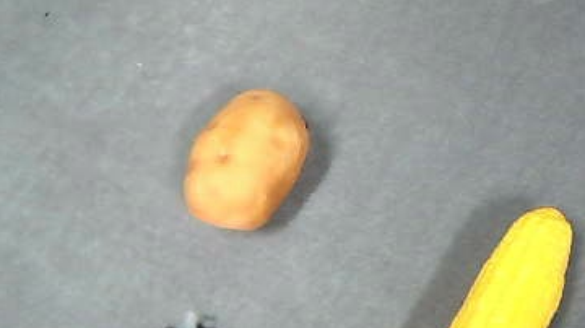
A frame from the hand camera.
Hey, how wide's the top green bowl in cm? The camera can't see the top green bowl from here.
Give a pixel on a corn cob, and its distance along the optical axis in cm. (499, 320), 36.2 centimetres
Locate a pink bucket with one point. I can't find the pink bucket in this picture.
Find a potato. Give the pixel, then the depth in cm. (246, 156), 40.8 centimetres
